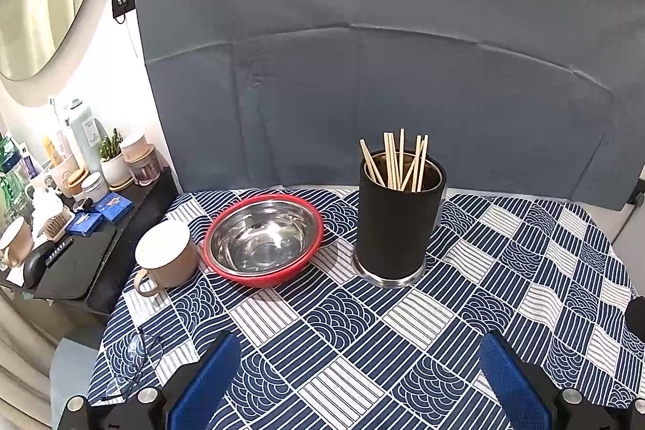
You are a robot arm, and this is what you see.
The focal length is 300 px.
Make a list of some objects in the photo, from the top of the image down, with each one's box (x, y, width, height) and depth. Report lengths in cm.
- black cylindrical container: [353, 151, 93, 137], 36.1 cm
- beige mug: [134, 220, 64, 77], 36.9 cm
- eyeglasses: [100, 327, 63, 75], 33.2 cm

